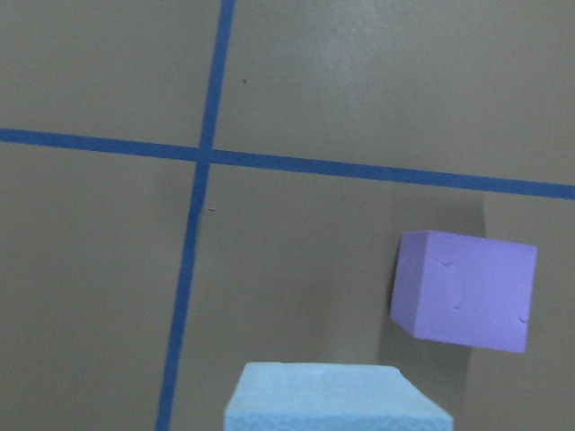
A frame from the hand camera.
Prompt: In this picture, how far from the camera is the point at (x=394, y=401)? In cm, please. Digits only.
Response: 12

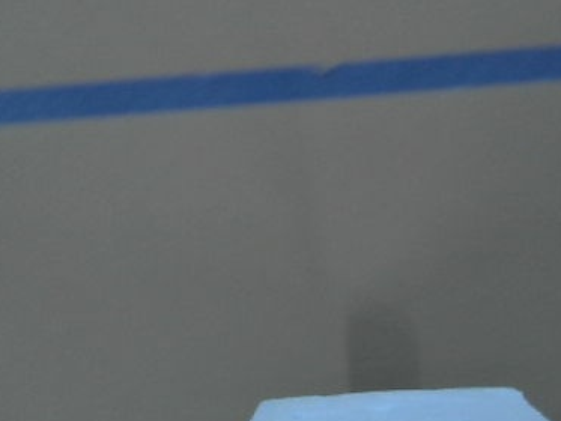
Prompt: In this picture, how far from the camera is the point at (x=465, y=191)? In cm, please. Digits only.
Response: 19

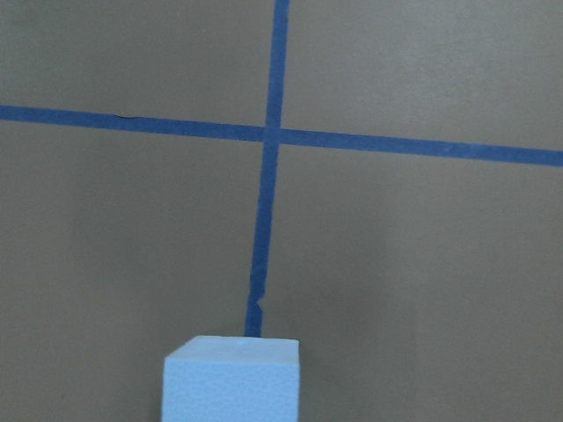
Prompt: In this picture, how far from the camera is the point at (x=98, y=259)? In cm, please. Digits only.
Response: 25

